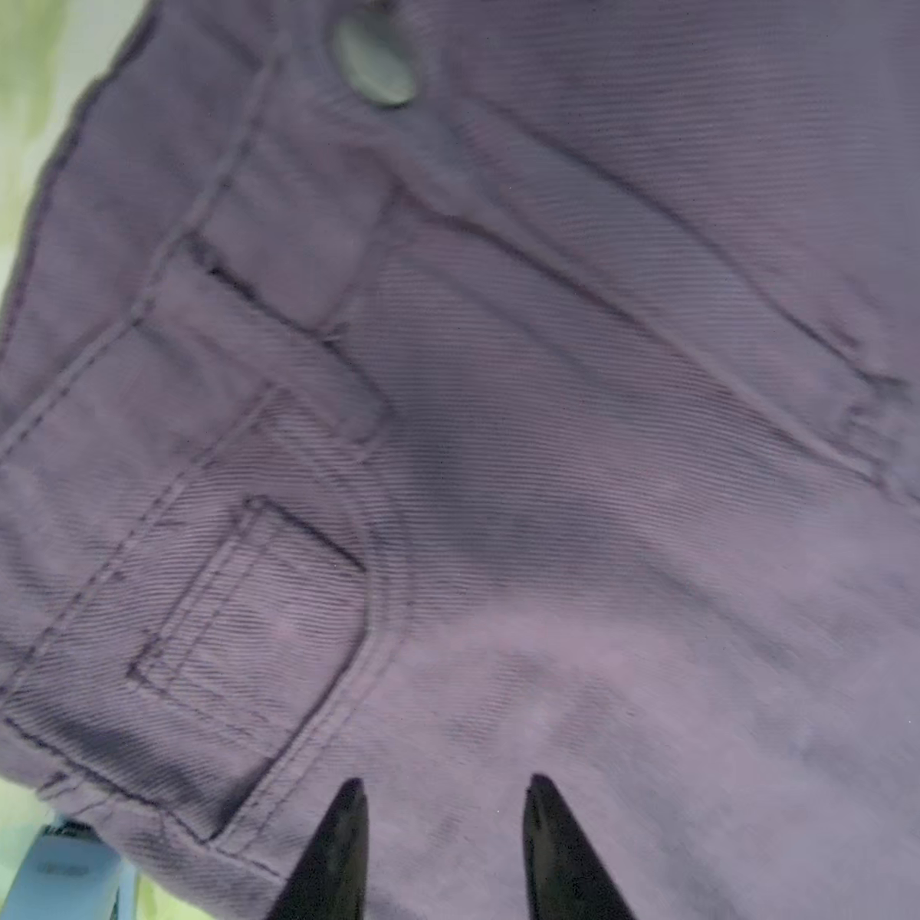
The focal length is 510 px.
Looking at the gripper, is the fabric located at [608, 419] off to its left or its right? Measured against the claw, the fabric located at [608, 419] lies right.
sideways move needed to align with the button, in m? The left-right offset of the button with respect to the end effector is 0.015 m to the left.
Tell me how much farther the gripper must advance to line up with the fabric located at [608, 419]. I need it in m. Projected onto the approach axis, the distance from the fingertips to the fabric located at [608, 419] comes to 0.070 m.
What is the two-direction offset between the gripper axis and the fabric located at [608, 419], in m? Aligning the claw with the fabric located at [608, 419] in the end effector's frame takes 0.045 m to the right and 0.042 m up.
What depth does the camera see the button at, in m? The z-distance from the camera to the button is 0.113 m.
